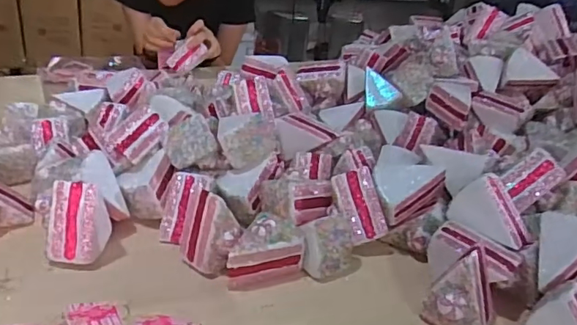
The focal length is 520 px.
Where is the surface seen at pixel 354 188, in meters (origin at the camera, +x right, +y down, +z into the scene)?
(0.081, 0.032, 0.640)

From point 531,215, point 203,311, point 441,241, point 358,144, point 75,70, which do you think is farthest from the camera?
point 75,70

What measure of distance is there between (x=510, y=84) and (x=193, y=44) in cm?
72.9

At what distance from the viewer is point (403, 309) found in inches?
22.27

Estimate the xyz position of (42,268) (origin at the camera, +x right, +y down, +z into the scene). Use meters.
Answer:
(-0.270, 0.115, 0.570)

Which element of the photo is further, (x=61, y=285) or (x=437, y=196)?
(x=437, y=196)

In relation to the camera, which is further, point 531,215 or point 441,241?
point 531,215

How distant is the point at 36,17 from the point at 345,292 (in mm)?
2440

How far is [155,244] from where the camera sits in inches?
24.67

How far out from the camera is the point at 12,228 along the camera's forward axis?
63.1 centimetres

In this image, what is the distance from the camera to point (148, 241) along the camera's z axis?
632 millimetres

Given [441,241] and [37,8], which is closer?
[441,241]

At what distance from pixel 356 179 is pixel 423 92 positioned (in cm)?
37.8

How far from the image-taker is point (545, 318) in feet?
1.742

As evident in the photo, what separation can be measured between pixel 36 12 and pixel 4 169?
2082 mm

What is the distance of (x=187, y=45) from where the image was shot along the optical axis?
126.5cm

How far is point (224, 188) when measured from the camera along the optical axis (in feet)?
2.231

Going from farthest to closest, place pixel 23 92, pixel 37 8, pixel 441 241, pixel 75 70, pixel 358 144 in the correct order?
pixel 37 8
pixel 75 70
pixel 23 92
pixel 358 144
pixel 441 241

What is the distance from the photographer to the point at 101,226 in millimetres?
588

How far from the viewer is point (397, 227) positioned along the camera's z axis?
2.192 ft

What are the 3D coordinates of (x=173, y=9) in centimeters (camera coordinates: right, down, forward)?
(-34.7, -46.3, 155.8)

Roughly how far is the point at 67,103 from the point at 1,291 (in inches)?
16.32

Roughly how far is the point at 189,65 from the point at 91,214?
75.4cm
